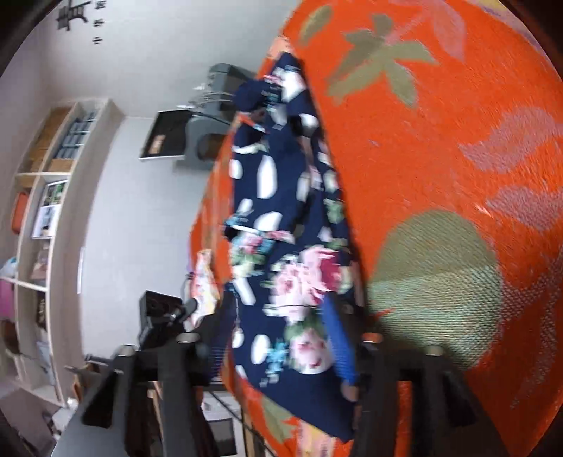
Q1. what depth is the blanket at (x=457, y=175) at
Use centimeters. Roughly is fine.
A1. 7 cm

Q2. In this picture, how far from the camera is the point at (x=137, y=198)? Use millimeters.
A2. 1058 mm

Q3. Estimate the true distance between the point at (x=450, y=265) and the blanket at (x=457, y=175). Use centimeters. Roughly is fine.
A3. 4 cm

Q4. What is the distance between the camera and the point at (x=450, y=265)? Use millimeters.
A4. 71 mm

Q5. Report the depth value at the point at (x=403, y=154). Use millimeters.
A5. 96 mm

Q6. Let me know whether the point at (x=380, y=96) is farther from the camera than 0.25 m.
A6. no

